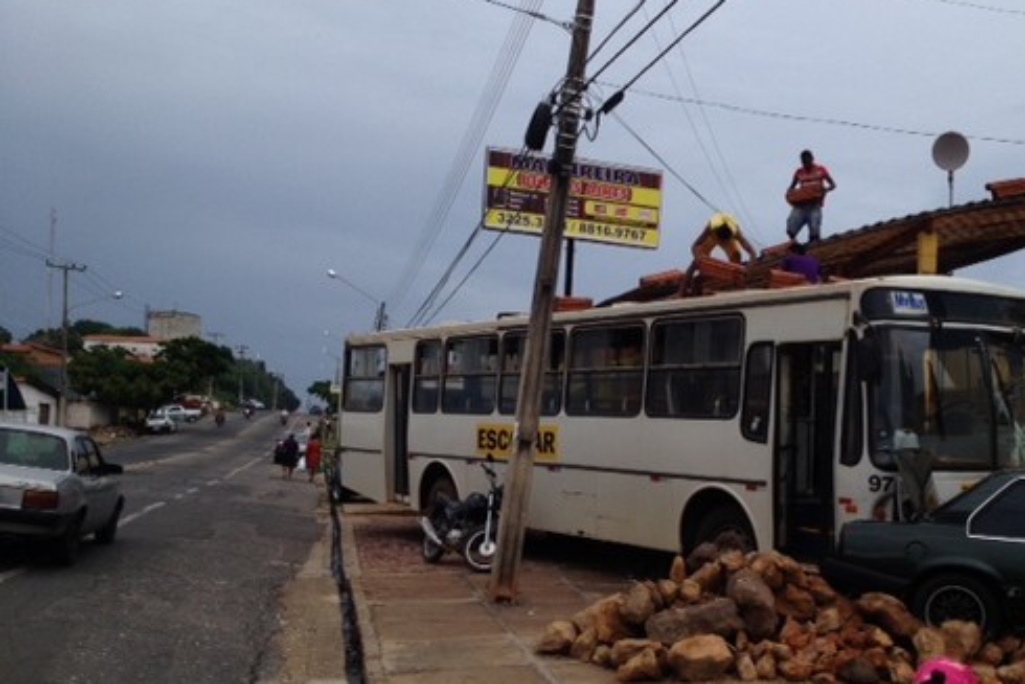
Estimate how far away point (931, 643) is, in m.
7.982
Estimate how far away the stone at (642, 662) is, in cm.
812.5
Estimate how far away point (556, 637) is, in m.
9.070
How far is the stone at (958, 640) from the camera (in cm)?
810.9
